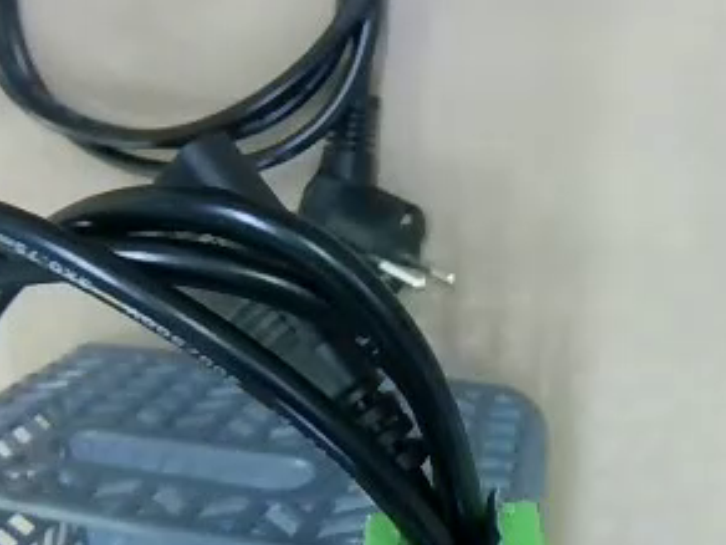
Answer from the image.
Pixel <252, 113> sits 28.9 centimeters from the camera.
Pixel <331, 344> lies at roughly 14.1 centimeters from the camera.
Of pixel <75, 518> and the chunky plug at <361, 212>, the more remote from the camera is the chunky plug at <361, 212>.
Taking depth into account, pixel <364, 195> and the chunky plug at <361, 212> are 0.7 centimeters apart.
